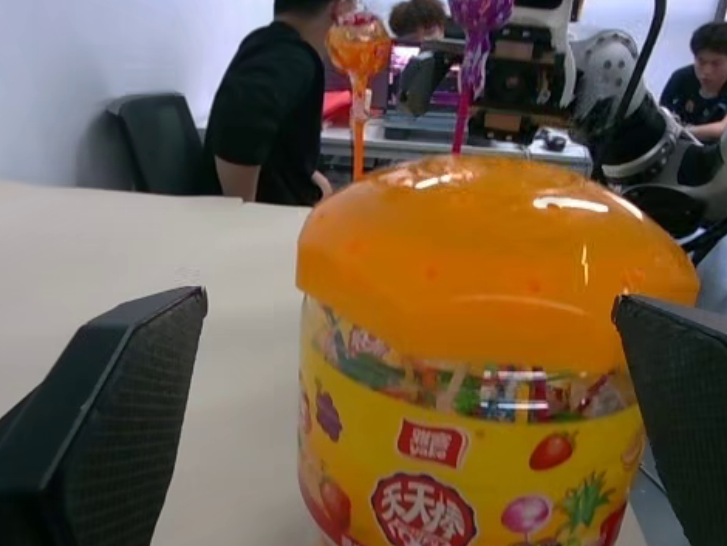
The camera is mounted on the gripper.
Next, the distance between the point at (365,184) and the jar at (491,407). Answer in a sentence. If it isn't there, say "unknown". The direct distance between the point at (365,184) and the jar at (491,407) works out to 9.2 centimetres.
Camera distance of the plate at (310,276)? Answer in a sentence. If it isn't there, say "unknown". unknown
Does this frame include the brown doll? No
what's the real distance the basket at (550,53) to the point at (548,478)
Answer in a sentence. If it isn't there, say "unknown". unknown
